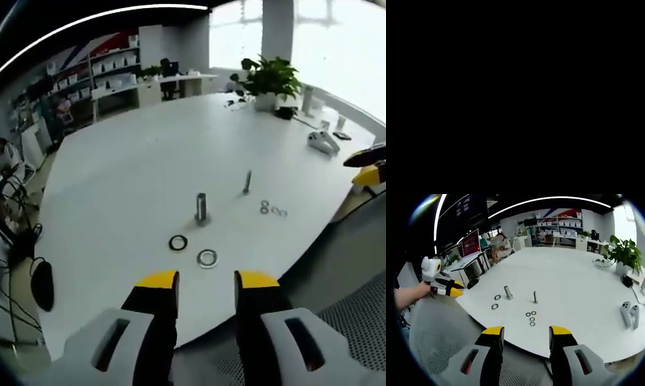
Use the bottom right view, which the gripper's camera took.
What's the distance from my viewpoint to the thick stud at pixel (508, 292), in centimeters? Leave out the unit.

37

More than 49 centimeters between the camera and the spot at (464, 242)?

Yep.

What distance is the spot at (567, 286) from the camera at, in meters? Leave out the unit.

0.38

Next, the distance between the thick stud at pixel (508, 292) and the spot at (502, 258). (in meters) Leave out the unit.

2.43

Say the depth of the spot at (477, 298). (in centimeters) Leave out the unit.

44

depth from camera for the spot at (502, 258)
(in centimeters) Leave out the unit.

251

